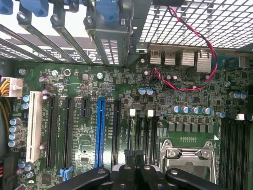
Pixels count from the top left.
Q1. Estimate the distance from the camera to the green motherboard located at (79,79). In m, please. Leave out the unit.
A1. 0.205

Q2. Compute the depth of the spot at (10,32) in camera coordinates. In m, please. Leave out the unit.
A2. 0.111

Q3. Which has the larger depth value, the spot at (46,72) or the spot at (68,46)?
A3. spot at (46,72)

Q4. Pick the farther one: the spot at (173,33) or the spot at (208,107).
A4. spot at (208,107)

Q5. Say the depth of the spot at (30,163). In m, please. Leave out the unit.
A5. 0.197

Q6. How far away from the viewer does the spot at (71,66) sit in m? Leave out the unit.
A6. 0.204

